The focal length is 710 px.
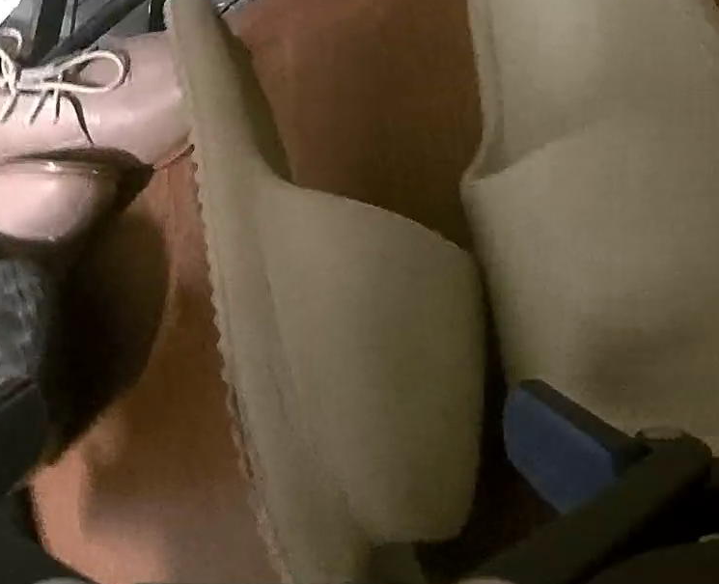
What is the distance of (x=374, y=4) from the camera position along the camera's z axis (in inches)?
12.47

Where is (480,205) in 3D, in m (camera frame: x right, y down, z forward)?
(0.033, -0.023, 0.194)

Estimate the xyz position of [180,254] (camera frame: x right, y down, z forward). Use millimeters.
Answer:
(-95, -20, 378)

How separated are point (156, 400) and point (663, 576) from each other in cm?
33.7

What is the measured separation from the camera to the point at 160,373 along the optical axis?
1.209ft

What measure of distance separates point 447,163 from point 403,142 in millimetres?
26

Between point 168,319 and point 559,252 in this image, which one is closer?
point 559,252

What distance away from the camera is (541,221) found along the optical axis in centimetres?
17.8

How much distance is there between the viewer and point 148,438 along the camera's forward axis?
1.198 ft

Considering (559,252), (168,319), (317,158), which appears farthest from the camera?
(168,319)

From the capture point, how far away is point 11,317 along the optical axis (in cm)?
33.1

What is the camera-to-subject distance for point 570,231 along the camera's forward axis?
172 millimetres

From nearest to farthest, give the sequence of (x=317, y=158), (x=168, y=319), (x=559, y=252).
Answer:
(x=559, y=252), (x=317, y=158), (x=168, y=319)

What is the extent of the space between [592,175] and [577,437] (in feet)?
0.287

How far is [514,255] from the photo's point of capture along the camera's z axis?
184 millimetres

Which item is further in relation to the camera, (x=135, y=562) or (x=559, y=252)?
(x=135, y=562)

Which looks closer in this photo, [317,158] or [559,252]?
[559,252]

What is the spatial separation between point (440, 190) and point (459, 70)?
50 millimetres

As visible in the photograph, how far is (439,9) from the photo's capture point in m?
0.290

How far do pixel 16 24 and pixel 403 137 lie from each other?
0.621 meters

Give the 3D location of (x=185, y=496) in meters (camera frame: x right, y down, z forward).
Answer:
(-0.083, 0.102, 0.337)

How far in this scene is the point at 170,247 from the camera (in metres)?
0.385
